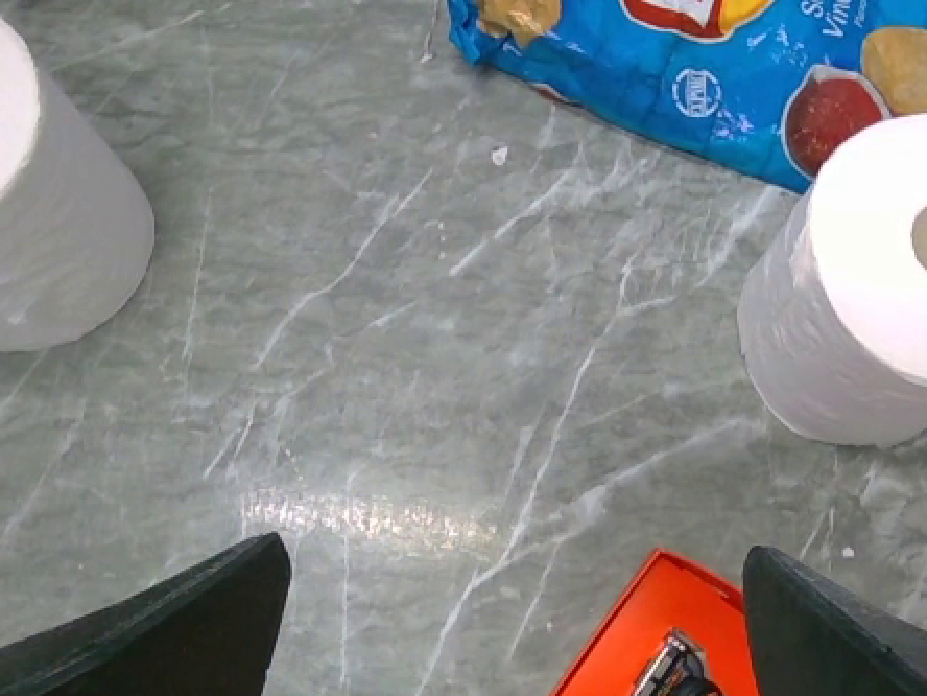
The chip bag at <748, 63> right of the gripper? yes
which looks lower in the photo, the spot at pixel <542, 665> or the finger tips the spot at pixel <542, 665>
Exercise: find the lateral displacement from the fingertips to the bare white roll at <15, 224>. 19.5 centimetres left
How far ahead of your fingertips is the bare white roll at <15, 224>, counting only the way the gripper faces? 17.9 centimetres
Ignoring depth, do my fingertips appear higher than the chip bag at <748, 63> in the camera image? no
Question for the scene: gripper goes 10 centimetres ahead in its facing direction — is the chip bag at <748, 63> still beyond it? yes
